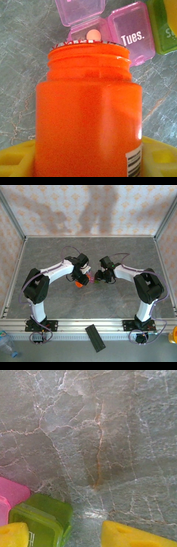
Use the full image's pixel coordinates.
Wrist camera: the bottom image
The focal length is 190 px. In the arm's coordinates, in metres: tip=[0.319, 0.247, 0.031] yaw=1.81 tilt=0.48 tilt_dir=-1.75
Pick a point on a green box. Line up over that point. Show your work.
Green box: pixel (40, 525)
Where the gripper would land: (64, 529)
Gap right in the image ~ -0.008 m
Gap up in the image ~ 0.005 m
Image right, in the arm's axes = (cos(yaw), sin(yaw)) = (cos(1.81), sin(1.81)) = (-0.237, 0.972)
Image up, in the arm's axes = (-sin(yaw), cos(yaw)) = (-0.972, -0.237)
Move = gap right * image right + gap up * image up = -0.008 * (-0.237, 0.972) + 0.005 * (-0.972, -0.237) = (-0.003, -0.009) m
Target = tip + move = (0.319, 0.247) + (-0.003, -0.009) = (0.316, 0.238) m
Length of the move = sqrt((-0.003)**2 + (-0.009)**2) = 0.009 m
Lined up to begin with (within 0.02 m)? 0.009 < 0.02, so yes
